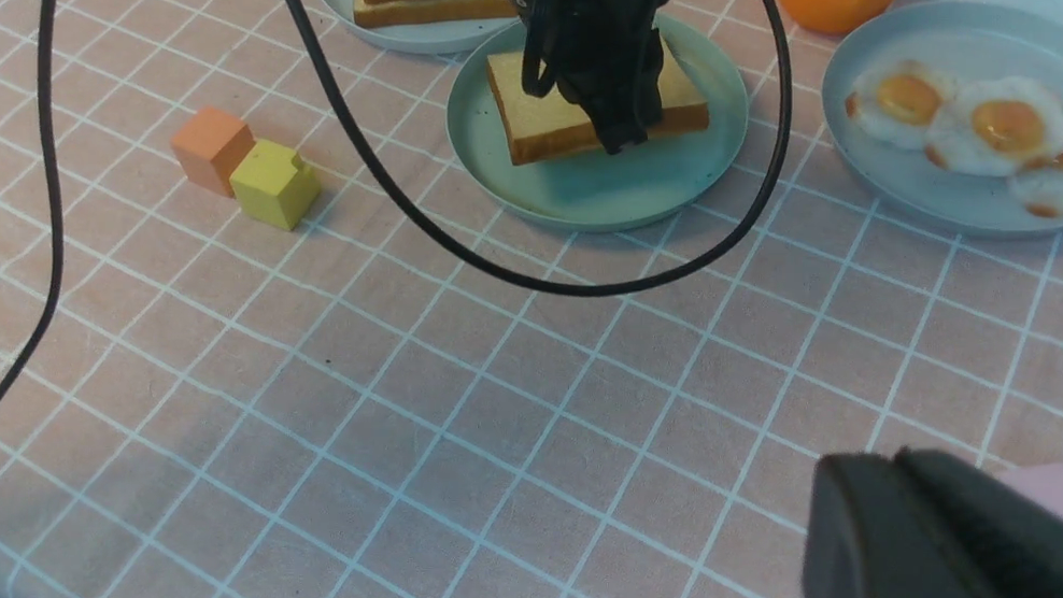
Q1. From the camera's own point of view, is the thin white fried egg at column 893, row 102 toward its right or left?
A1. right

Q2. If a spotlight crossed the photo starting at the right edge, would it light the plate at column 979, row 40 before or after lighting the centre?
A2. before

